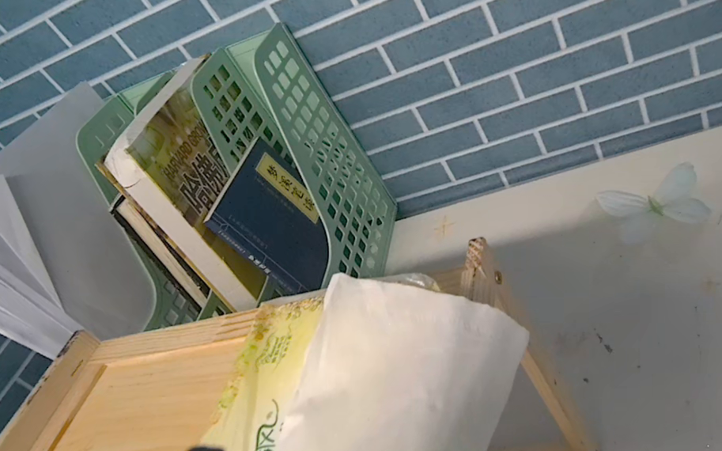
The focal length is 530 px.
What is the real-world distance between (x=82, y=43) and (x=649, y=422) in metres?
0.688

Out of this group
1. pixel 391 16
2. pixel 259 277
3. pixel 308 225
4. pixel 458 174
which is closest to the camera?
pixel 391 16

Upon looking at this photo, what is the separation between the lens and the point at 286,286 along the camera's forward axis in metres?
0.593

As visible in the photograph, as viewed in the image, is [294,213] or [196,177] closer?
[196,177]

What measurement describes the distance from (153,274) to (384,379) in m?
0.538

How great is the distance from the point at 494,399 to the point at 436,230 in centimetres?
47.6

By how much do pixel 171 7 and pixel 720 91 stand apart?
2.010 feet

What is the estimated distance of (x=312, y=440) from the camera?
0.206 m

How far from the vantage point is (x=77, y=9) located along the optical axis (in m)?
0.638

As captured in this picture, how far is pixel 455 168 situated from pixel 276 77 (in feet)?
0.812

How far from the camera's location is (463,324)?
208mm

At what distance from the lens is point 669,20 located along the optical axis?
1.581 feet

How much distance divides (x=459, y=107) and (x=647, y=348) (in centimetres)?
32.0

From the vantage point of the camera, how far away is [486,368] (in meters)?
0.201

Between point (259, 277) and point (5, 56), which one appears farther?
point (5, 56)

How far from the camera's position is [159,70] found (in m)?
0.670

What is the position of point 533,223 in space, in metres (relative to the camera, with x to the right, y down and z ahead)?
(0.199, -0.001, 0.587)

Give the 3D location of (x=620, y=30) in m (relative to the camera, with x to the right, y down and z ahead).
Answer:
(0.272, -0.190, 0.502)

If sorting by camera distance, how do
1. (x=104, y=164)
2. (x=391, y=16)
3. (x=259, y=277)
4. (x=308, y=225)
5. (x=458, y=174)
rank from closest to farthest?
(x=104, y=164) < (x=391, y=16) < (x=259, y=277) < (x=308, y=225) < (x=458, y=174)

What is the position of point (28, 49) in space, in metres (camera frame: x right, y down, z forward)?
(-0.376, -0.196, 0.691)

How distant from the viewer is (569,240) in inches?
21.33

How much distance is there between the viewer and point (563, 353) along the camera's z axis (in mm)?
466

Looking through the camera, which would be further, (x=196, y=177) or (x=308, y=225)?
(x=308, y=225)
